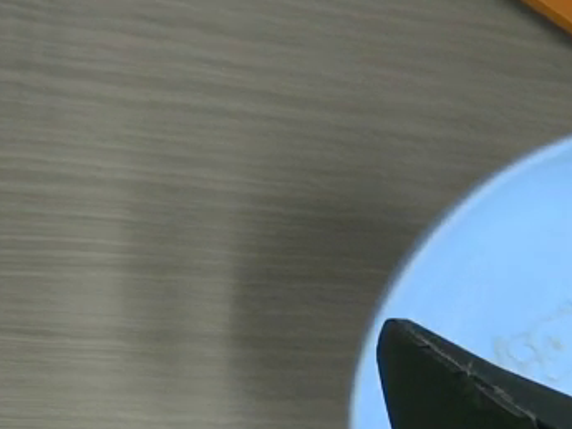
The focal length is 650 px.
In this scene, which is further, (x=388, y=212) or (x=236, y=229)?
(x=388, y=212)

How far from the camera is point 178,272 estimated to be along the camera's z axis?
37.6cm

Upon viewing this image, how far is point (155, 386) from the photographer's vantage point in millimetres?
358

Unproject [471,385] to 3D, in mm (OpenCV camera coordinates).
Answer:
(29, 27, 106)

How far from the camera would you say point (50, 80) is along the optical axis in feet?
1.226

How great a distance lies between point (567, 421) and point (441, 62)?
40.6 centimetres

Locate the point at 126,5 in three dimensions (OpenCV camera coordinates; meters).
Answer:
(-0.098, -0.129, 0.400)

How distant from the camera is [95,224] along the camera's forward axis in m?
0.365

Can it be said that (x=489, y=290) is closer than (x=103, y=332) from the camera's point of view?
Yes

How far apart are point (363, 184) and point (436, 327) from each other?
0.601 feet

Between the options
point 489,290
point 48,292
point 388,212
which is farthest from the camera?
point 388,212

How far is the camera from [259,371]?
0.380 meters

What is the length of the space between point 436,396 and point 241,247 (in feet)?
0.915

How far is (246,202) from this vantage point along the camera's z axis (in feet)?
1.309

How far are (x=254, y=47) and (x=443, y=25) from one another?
14.1cm

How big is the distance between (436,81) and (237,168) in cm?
15.7

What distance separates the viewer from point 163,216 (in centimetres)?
38.0

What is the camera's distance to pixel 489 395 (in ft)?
0.329

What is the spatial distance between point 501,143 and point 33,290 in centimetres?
32.5

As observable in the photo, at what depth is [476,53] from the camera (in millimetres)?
480

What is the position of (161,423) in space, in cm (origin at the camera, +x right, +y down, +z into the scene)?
(-7.0, 11.8, 35.5)

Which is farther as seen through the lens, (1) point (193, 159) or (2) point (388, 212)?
(2) point (388, 212)

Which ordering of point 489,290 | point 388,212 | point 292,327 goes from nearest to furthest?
point 489,290, point 292,327, point 388,212
